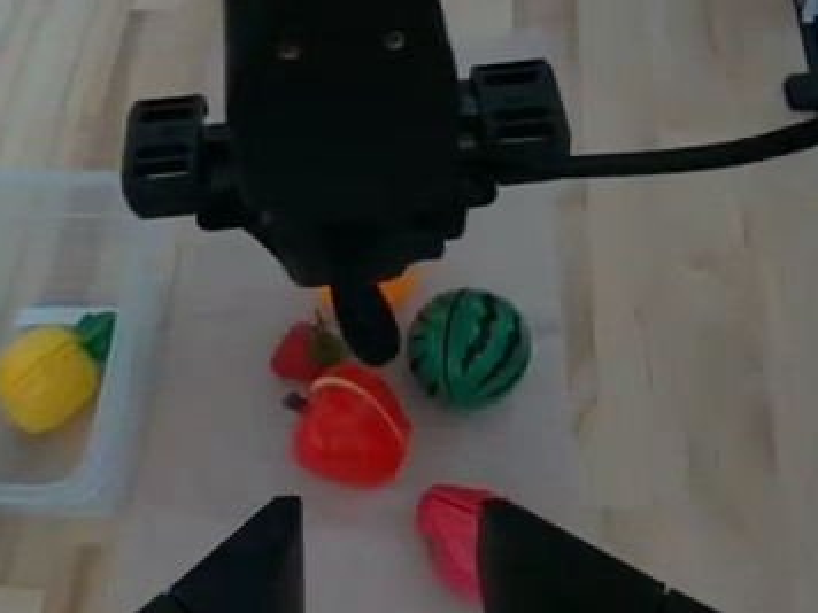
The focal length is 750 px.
For the red fruit at <350, 439>, the stationary target, which direction must the yellow pepper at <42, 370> be moved horizontally in the image? -> Right
The watermelon doesn't move. Which direction in the frame, up or down, does the red fruit at <350, 439> have to travel to reach it? -> Up
In camera-relative terms, what left/right, up/down and forward/back movement carries the small strawberry at <309, 354> to the position of the red fruit at <350, 439>? Use cm. -> Right by 2.1 centimetres, then down by 4.4 centimetres, then back by 3.8 centimetres
Which horizontal direction in the frame leads the watermelon to the small strawberry at <309, 354>? -> Left
Is the watermelon more than 10 centimetres wide from edge to edge? Return a boolean. -> False
Is the yellow pepper broader than 11 centimetres? Return a boolean. -> False
